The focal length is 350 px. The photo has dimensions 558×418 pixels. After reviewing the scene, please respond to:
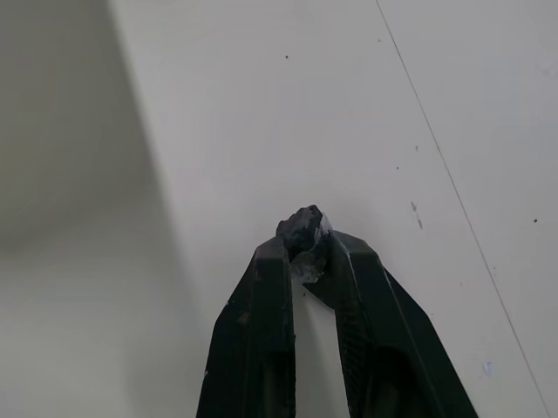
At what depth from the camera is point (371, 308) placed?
0.214ft

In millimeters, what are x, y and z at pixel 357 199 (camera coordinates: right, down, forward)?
(31, -3, 128)

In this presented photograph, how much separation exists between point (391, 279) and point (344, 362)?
0.021m

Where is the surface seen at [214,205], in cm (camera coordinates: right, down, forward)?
(-2.0, -0.1, 11.5)

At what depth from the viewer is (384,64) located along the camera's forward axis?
6.36 inches

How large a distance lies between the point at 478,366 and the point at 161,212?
4.75 inches

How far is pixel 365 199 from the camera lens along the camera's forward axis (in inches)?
5.09

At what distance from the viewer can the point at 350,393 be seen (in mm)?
70

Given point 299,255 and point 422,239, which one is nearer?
point 299,255

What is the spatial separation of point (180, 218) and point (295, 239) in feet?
0.137

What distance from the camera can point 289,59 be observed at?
0.493ft

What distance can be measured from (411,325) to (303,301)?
4.5 cm

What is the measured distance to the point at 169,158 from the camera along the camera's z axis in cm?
11.9

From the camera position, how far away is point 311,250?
0.091 metres

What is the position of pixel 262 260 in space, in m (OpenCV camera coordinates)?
(-0.003, 0.012, 0.076)

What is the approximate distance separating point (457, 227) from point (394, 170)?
0.112 feet

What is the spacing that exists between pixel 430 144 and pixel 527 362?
9.2cm

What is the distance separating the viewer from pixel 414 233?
13.1 centimetres

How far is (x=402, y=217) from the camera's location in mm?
131

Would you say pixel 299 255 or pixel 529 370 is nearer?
pixel 299 255
